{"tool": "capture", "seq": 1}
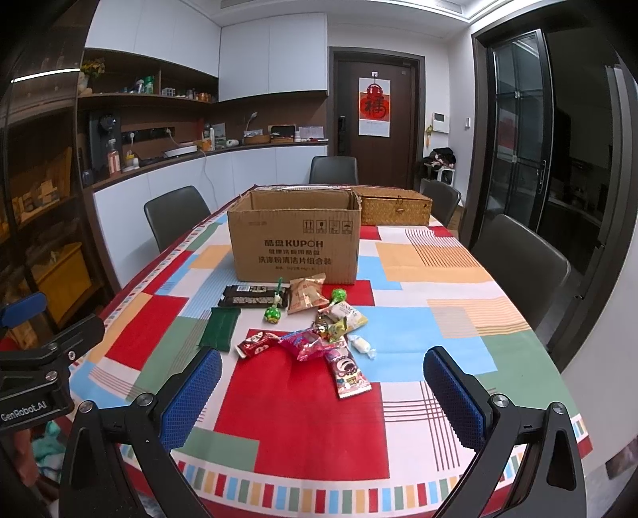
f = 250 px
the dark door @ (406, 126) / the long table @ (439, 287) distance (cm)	241.5
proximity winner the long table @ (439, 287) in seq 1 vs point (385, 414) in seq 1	point (385, 414) in seq 1
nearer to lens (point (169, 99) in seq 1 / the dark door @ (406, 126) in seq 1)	point (169, 99) in seq 1
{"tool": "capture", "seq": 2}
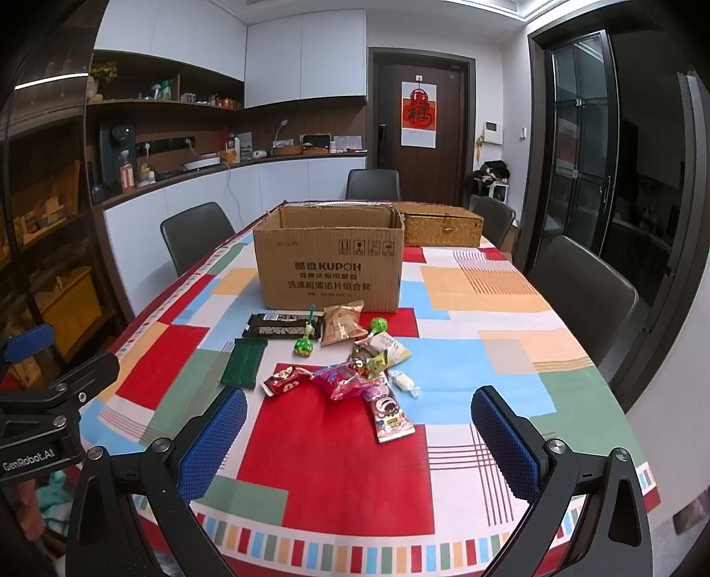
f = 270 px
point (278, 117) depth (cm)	193.1
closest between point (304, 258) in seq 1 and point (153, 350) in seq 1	point (153, 350) in seq 1
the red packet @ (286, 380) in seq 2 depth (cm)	30.6
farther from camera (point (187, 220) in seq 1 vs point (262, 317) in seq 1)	point (187, 220) in seq 1
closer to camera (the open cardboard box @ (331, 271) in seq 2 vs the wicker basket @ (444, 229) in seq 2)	open cardboard box
